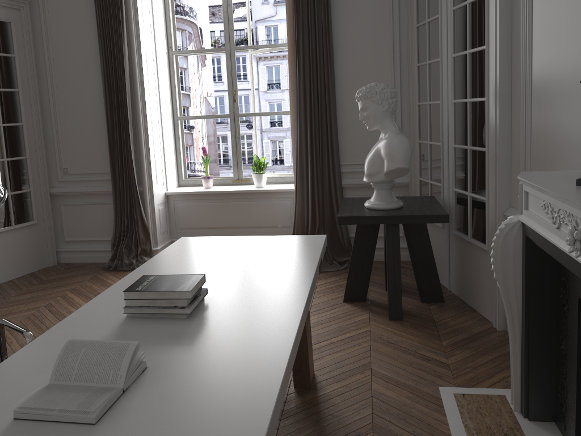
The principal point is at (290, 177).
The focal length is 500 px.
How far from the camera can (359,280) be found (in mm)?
3861

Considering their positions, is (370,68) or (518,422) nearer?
(518,422)

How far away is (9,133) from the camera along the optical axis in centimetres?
487

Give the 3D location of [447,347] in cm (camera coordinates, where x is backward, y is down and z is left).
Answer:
(-308, 105, -97)

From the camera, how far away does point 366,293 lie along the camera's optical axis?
12.7 ft

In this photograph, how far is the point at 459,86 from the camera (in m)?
3.65

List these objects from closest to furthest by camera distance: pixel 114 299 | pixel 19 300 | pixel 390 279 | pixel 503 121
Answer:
pixel 114 299 → pixel 503 121 → pixel 390 279 → pixel 19 300

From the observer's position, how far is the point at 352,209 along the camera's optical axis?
3720 millimetres

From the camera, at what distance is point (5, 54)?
15.8 ft

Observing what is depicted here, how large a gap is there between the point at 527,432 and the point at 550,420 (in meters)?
0.15

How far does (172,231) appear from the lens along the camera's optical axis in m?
5.60

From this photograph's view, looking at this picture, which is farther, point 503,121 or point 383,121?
point 383,121

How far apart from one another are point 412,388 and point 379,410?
0.27m

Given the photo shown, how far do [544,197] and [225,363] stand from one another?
4.53 feet

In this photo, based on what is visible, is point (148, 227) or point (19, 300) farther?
point (148, 227)

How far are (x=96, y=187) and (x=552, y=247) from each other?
178 inches

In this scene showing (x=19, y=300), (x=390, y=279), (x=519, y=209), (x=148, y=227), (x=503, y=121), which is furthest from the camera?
(x=148, y=227)

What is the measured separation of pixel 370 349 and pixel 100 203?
337 centimetres

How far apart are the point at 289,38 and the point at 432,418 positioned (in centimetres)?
343

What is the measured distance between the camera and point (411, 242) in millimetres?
3766

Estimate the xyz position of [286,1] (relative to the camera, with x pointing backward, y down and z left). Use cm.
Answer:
(-475, -167, 4)

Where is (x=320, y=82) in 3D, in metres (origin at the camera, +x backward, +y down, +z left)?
(-4.66, -0.88, -0.28)

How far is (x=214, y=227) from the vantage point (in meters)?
5.52
